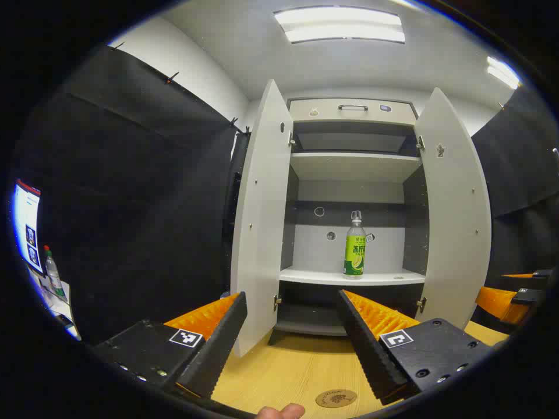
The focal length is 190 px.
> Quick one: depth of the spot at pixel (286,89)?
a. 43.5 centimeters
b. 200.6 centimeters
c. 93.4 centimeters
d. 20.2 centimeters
b
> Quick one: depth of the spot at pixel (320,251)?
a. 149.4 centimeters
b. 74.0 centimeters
b
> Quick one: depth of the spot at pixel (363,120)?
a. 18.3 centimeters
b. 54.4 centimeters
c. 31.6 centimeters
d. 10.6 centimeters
b
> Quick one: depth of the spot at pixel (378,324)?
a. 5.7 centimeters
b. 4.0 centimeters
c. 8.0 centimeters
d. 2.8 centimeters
c
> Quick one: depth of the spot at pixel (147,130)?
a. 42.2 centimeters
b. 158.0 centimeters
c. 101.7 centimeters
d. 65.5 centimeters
d
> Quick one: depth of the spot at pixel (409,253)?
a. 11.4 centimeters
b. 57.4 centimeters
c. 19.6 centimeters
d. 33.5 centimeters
b
